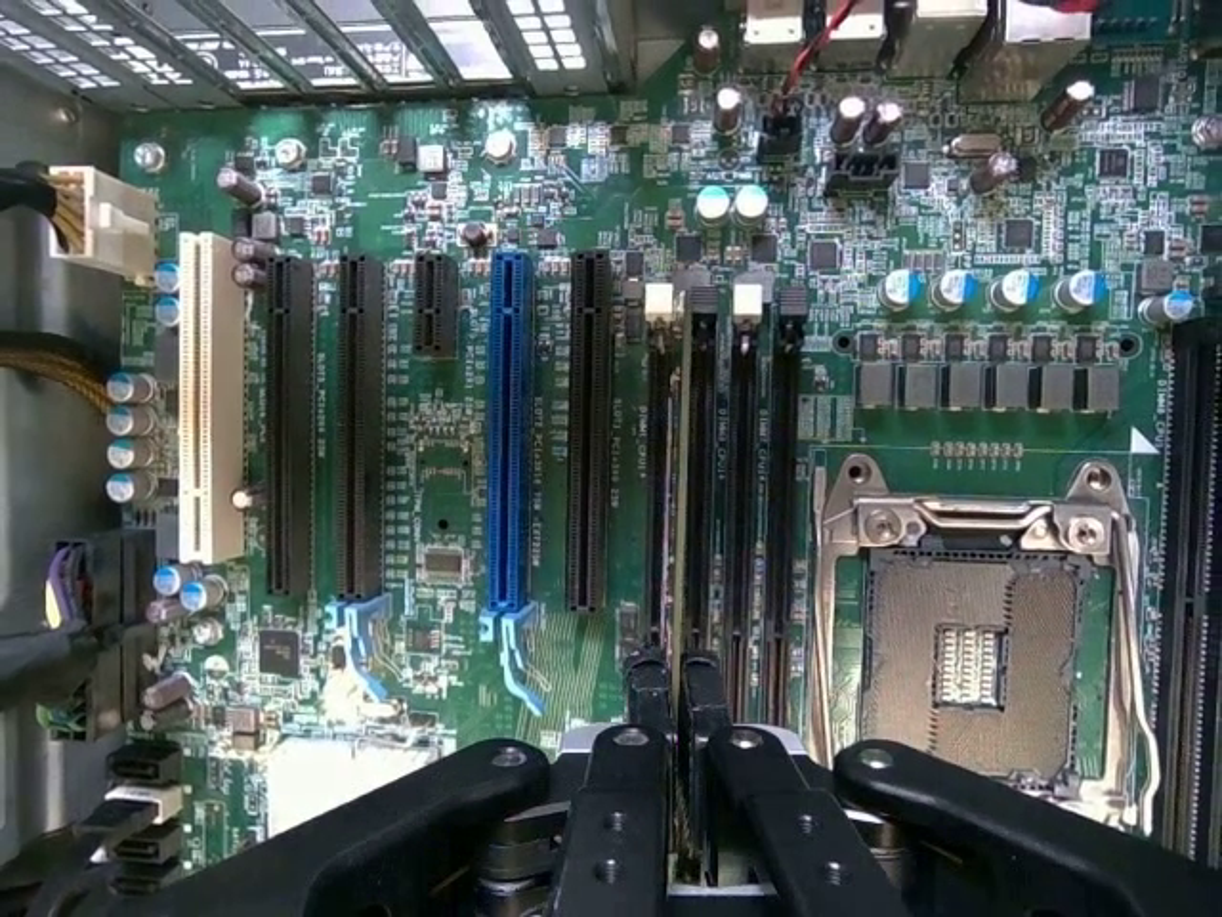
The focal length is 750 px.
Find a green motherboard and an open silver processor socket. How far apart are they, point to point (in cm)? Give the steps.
Green motherboard: at (438, 553), depth: about 20.2 cm
Open silver processor socket: at (974, 648), depth: about 18.4 cm
Offset in the image plane: about 13.8 cm
Depth offset = 20.2 - 18.4 = 1.8 cm
Straight-line distance = sqrt(offset in the image plane^2 + depth offset^2) = sqrt(13.8^2 + 1.8^2) = 13.9 cm
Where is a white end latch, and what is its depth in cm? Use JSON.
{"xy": [665, 298], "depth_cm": 17.4}
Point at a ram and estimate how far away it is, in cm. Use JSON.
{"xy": [669, 553], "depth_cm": 19.2}
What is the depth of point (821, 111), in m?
0.186
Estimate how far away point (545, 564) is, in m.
0.198
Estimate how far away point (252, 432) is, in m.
0.206
